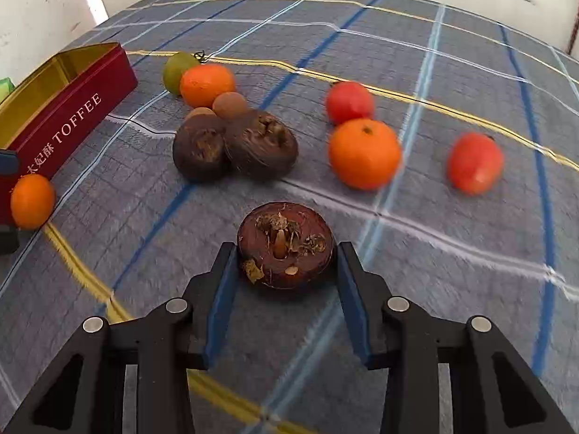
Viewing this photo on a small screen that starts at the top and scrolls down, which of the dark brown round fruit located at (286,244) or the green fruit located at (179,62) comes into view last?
The dark brown round fruit.
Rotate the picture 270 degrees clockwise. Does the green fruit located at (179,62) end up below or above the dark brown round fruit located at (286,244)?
Below.
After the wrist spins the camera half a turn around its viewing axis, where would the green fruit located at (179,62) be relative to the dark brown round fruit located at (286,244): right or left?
Right.
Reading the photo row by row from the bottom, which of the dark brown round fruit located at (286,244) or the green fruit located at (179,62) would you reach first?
The dark brown round fruit.
